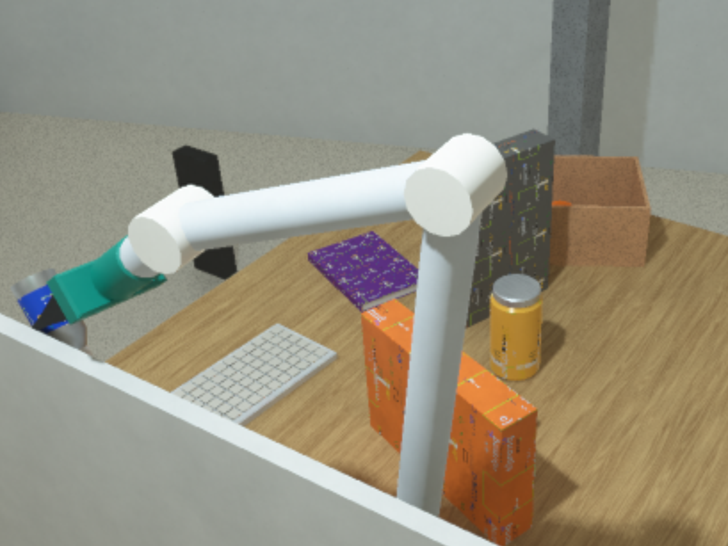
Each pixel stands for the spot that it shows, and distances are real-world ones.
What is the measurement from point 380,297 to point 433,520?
84.1 cm

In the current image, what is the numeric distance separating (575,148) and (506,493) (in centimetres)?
179.5

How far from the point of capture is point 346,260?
1669 mm

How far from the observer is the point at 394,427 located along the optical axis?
4.150 feet

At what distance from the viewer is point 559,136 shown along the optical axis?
8.910 ft

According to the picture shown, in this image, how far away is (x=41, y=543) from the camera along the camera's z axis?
1235 millimetres

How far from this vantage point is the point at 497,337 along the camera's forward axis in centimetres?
135.3

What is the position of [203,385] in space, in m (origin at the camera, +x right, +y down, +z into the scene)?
(-0.230, 0.163, 1.411)

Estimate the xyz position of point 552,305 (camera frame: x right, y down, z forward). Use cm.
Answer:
(31.5, 5.4, 154.0)

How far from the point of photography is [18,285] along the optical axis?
1010 millimetres

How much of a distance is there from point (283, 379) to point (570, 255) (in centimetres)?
55.9

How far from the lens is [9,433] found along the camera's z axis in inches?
43.96

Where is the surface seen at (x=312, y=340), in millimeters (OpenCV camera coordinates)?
(-79, 105, 1488)

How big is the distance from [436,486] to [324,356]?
62.7 cm

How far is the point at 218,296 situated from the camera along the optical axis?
1.632m

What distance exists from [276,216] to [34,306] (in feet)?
1.282

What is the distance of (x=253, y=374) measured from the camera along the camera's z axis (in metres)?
1.423
